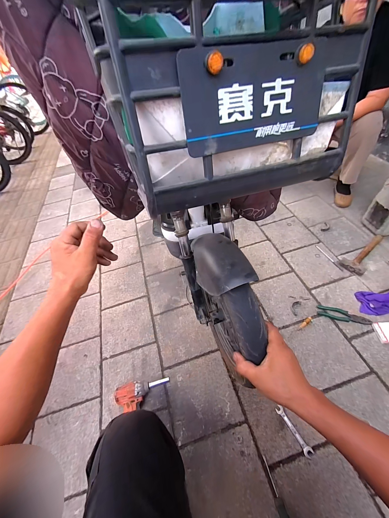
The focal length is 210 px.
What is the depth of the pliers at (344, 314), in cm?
94.7
